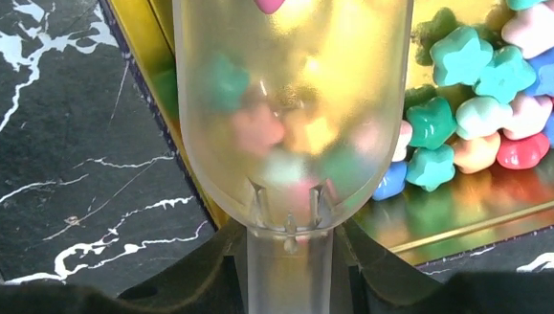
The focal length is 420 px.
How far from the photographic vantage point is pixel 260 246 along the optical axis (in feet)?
0.368

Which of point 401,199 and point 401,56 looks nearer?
point 401,56

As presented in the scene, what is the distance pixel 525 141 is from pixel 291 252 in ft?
0.444

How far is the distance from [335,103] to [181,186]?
0.349 ft

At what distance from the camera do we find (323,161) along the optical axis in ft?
0.367

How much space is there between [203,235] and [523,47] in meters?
0.168

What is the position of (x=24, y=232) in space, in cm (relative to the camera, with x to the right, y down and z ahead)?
(-11.8, 3.5, 19.8)

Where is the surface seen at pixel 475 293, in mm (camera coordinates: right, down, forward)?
(16, 11, 33)

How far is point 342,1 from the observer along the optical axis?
0.105m

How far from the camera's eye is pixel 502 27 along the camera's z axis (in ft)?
0.527

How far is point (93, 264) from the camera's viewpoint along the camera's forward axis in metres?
0.219

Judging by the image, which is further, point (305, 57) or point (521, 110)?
point (521, 110)

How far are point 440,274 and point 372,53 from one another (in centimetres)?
21.9

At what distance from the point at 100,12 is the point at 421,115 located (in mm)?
127

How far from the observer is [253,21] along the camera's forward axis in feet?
0.351

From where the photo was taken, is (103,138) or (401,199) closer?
(103,138)

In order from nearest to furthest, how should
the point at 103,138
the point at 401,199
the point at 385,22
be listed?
1. the point at 385,22
2. the point at 103,138
3. the point at 401,199

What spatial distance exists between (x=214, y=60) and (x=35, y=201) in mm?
128

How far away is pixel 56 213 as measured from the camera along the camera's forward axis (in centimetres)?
19.3

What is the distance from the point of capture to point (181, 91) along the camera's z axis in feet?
0.360

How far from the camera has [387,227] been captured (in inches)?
7.52

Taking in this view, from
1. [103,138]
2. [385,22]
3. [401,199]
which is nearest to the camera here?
[385,22]

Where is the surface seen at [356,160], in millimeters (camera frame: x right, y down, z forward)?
(22, 1, 113)
